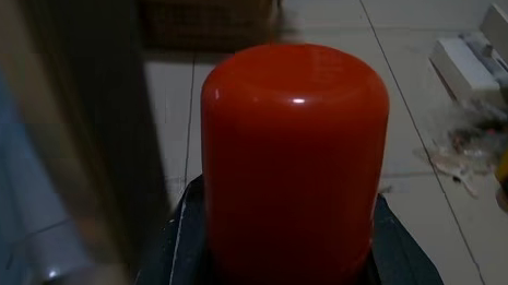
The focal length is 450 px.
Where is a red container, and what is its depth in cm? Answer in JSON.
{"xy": [294, 114], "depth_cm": 5.8}
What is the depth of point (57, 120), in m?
0.307
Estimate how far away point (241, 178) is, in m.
0.061
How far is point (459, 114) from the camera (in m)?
1.077
